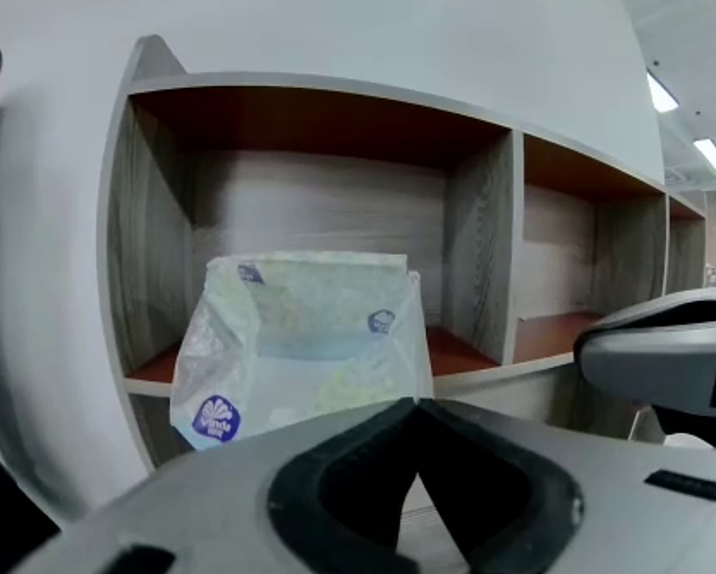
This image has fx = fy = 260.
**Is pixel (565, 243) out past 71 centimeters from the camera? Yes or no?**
No.

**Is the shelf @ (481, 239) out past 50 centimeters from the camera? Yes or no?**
No.

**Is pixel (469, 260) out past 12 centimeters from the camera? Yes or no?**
Yes.

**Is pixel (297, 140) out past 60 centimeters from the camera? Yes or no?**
No.

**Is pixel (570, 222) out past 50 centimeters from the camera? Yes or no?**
No.

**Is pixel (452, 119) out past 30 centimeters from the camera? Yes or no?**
No.

